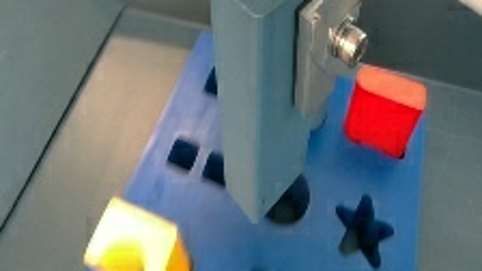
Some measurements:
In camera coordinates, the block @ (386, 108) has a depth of 10.3 inches.
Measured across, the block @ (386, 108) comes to 2.0 inches.
